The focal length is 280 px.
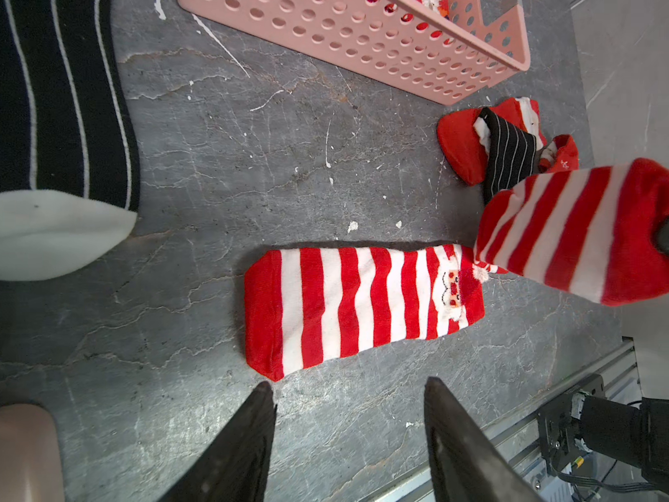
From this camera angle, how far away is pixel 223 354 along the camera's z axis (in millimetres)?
177

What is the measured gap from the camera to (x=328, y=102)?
0.232 metres

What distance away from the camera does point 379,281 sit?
0.228 m

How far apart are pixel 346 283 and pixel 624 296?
0.169 m

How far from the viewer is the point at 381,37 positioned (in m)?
0.202

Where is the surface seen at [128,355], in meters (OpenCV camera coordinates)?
(-0.107, 0.051, 0.155)

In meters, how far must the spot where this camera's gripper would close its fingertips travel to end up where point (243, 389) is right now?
0.110

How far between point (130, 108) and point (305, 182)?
0.110 meters

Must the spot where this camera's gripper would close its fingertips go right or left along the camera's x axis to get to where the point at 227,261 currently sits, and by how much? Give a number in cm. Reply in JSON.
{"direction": "left", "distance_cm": 7.3}

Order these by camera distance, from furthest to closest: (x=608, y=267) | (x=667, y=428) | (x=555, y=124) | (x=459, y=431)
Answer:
(x=555, y=124) → (x=667, y=428) → (x=608, y=267) → (x=459, y=431)

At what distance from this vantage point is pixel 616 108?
21.61 inches

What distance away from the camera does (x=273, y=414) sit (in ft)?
0.329

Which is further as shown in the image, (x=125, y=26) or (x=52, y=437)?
(x=125, y=26)

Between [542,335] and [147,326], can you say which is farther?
[542,335]

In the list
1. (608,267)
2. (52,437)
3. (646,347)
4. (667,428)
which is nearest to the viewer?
(52,437)

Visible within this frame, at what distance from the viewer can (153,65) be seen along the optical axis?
0.171m

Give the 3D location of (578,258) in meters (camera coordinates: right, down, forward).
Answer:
(0.156, 0.004, 0.172)

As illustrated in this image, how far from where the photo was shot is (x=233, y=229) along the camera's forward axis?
0.186 meters

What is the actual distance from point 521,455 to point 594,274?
10.25 inches

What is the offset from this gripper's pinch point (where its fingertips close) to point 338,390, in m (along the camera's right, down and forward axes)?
(-0.002, 0.050, 0.116)

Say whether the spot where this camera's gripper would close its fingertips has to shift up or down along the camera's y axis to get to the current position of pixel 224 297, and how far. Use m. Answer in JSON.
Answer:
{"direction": "up", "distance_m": 0.020}

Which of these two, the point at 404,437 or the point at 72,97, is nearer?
the point at 72,97

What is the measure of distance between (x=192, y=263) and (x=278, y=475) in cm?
13.7

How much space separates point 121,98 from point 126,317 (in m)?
0.111

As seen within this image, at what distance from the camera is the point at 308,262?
0.200 meters

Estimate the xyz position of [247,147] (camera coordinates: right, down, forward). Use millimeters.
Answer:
(-60, -68, 195)

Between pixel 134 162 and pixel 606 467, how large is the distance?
669mm
